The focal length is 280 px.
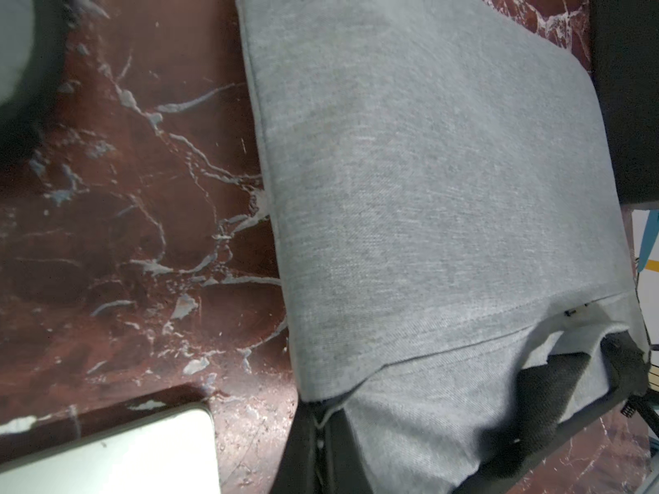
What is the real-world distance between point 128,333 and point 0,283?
5.4 cm

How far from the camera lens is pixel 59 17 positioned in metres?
0.111

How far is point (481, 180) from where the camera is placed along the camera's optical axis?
0.478ft

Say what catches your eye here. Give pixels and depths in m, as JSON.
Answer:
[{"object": "laptop bag", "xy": [438, 192], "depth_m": 0.129}]

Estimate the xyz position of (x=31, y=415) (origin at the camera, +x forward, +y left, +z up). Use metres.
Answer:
(0.120, 0.136, -0.072)

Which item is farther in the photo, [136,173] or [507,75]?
[507,75]

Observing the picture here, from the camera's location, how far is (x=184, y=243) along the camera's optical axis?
15.1 centimetres

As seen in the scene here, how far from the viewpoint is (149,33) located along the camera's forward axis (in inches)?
5.72

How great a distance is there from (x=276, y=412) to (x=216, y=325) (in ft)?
0.213

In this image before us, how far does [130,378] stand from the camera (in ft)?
0.453

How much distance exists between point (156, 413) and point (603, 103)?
1.875 feet

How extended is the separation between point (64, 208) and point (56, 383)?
77 millimetres

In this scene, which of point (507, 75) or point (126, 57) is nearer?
point (126, 57)

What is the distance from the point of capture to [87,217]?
0.131m

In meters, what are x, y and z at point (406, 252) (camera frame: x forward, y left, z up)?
(0.124, -0.034, -0.002)

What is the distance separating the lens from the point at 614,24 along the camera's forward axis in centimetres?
36.7

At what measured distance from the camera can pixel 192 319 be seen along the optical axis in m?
0.152

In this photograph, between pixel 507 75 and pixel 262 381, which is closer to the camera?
pixel 262 381
